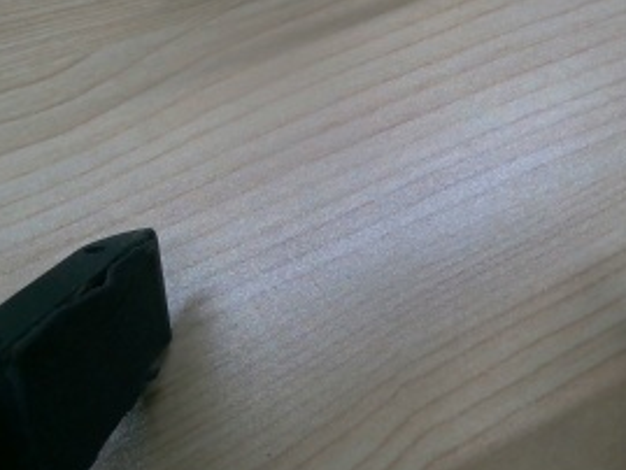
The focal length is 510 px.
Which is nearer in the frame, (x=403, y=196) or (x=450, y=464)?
(x=450, y=464)

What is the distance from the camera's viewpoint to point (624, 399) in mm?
88

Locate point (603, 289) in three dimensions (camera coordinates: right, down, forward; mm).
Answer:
(58, 11, 96)

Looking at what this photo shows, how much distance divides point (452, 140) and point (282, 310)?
0.178 ft

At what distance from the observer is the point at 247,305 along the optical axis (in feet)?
0.333

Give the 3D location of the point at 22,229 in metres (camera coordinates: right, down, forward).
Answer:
(-0.061, -0.001, 0.113)

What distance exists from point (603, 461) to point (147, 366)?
0.260ft

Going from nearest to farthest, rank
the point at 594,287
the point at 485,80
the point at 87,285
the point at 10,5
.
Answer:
1. the point at 87,285
2. the point at 594,287
3. the point at 485,80
4. the point at 10,5

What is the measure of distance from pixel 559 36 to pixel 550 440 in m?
0.099

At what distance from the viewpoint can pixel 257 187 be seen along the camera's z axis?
0.369 feet

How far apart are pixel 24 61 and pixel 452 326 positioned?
4.83 inches

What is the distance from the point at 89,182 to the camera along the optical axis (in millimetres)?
116

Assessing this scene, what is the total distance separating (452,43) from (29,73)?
0.351 ft

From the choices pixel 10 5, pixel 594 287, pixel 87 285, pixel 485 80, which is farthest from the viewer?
pixel 10 5

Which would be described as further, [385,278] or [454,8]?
[454,8]

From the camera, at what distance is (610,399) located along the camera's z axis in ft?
0.289

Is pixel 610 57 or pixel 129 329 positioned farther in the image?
pixel 610 57

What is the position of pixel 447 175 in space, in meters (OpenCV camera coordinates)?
(0.030, -0.013, 0.110)

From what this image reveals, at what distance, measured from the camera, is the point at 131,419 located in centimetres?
9.5

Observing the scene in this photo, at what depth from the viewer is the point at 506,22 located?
0.127 metres

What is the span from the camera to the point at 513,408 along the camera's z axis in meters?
0.089

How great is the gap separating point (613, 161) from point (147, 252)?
9.9 cm

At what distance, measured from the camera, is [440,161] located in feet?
0.365
